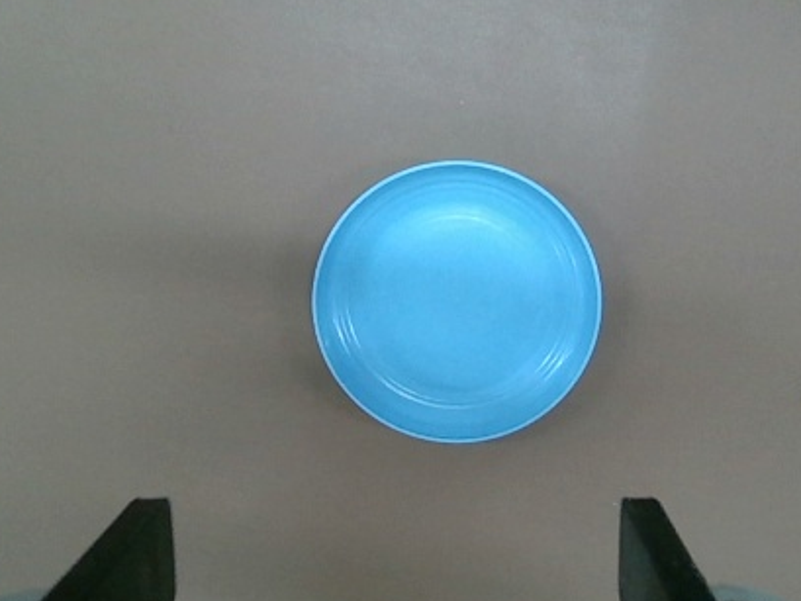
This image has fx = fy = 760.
| range to the blue plate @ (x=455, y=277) | 0.54 metres |
| the blue plate horizontal side vs hand | right |
